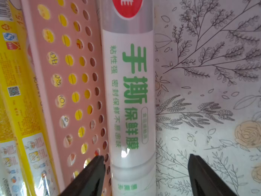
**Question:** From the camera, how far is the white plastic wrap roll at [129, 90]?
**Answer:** 10.5 cm.

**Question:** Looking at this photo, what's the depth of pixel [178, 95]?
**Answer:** 13.4 cm.

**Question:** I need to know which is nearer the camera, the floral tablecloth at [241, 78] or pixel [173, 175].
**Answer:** The floral tablecloth at [241, 78].

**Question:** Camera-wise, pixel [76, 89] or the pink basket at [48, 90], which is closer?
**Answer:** The pink basket at [48, 90].

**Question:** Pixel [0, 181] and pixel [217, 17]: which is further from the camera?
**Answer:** Pixel [0, 181].

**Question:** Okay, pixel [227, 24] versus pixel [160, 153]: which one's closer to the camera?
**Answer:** Pixel [227, 24].

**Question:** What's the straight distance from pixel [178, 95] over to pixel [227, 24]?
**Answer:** 7.7 cm.

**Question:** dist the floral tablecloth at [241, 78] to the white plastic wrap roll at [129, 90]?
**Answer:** 10.6 cm.

